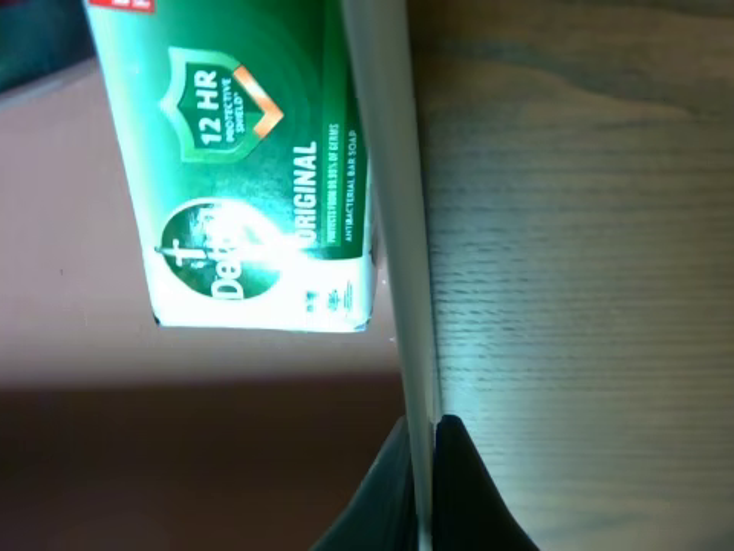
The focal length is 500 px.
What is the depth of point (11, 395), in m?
0.180
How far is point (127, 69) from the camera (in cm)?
10.6
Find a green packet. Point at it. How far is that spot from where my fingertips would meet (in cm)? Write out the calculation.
Where the fingertips would meet: pixel (424, 455), depth ≈ 9.5 cm
Green packet: pixel (231, 91), depth ≈ 10.9 cm
Forward = object depth - fingertip depth = 10.9 - 9.5 = 1.4 cm
Right of the fingertips ≈ -4.3 cm
Down from the fingertips ≈ -7.5 cm
Distance = √(forward² + right² + down²) = √(1.4² + (-4.3)² + (-7.5)²) = 8.8 cm
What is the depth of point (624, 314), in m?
0.162
